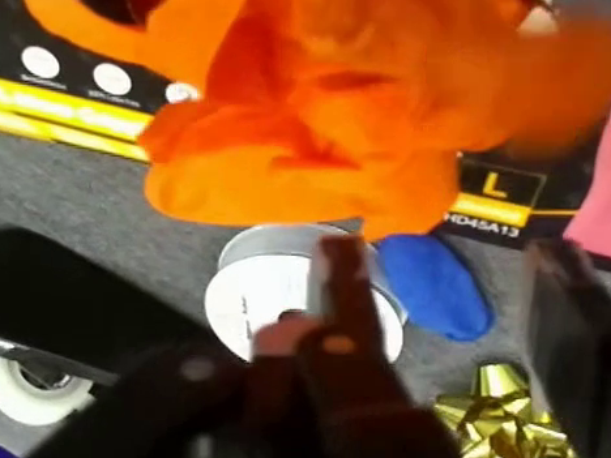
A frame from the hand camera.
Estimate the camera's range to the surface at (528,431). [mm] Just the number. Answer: 404
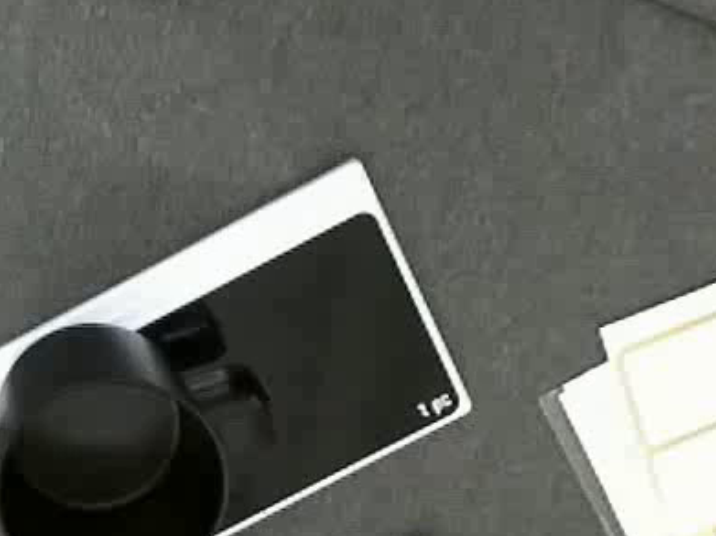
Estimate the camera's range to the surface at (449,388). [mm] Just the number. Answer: 612
